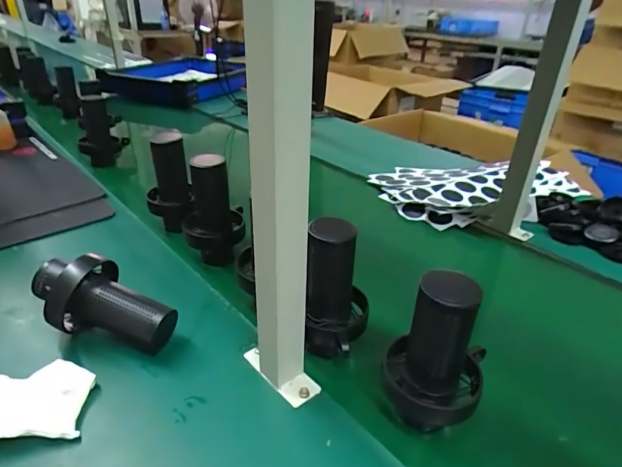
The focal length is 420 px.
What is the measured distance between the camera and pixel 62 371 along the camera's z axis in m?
0.455

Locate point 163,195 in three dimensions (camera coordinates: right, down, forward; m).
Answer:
(-0.256, -0.065, 0.722)

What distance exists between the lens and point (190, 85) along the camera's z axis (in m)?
1.353

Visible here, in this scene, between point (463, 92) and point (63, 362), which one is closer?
point (63, 362)

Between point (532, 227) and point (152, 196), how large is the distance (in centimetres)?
71.3

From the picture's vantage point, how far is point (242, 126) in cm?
130.3

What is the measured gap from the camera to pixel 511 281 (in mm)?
776

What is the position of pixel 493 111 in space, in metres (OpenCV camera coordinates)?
(0.900, -0.599, 2.058)

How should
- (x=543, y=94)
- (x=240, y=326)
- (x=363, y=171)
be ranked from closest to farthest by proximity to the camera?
(x=240, y=326)
(x=543, y=94)
(x=363, y=171)

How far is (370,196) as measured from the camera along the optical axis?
93.0 centimetres

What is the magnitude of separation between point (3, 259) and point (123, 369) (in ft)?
1.087

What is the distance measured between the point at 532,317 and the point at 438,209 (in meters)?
0.260

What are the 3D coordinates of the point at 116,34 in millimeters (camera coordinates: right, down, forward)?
(-733, -750, 1575)

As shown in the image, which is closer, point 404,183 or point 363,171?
point 404,183

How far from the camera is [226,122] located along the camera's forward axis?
4.415 ft

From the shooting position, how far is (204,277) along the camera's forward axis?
0.659m

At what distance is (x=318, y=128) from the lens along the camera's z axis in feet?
4.249

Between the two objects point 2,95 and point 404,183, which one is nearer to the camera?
point 404,183

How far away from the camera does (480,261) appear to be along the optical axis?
2.617ft

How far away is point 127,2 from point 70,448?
2562 mm

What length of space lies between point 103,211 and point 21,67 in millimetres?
937

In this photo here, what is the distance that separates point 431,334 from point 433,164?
2.718 feet

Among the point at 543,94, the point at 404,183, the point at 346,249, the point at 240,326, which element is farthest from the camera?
the point at 404,183
